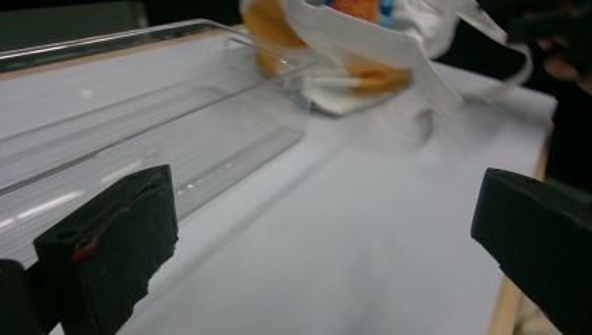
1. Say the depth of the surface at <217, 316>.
approximately 0.166 meters
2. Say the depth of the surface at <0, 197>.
approximately 0.214 meters
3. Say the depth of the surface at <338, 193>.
approximately 0.251 meters
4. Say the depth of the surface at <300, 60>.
approximately 0.317 meters
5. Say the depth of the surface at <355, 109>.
approximately 0.356 meters
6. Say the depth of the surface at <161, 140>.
approximately 0.285 meters
